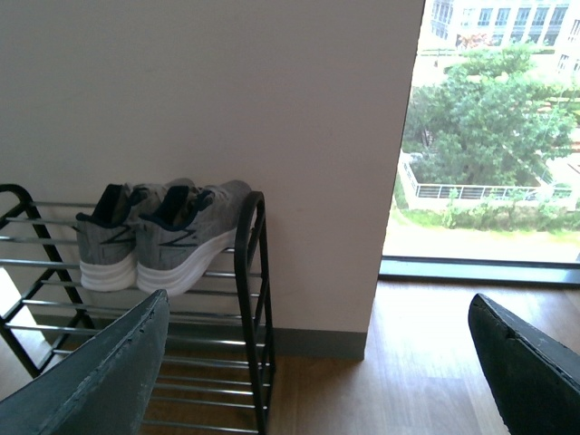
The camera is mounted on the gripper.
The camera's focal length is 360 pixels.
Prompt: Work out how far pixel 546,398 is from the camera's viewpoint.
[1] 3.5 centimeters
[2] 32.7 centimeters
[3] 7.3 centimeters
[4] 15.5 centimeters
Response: [3] 7.3 centimeters

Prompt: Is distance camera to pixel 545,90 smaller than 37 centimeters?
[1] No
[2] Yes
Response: [1] No

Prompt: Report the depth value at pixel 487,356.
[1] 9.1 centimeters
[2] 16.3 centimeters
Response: [1] 9.1 centimeters

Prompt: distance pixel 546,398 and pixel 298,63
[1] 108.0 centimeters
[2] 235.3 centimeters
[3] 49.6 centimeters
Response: [3] 49.6 centimeters

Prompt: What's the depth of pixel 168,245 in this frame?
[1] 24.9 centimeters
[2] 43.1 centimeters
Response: [2] 43.1 centimeters

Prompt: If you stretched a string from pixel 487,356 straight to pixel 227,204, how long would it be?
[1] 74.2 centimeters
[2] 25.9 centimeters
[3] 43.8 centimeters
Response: [3] 43.8 centimeters

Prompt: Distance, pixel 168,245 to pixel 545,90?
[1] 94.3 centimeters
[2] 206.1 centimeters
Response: [1] 94.3 centimeters

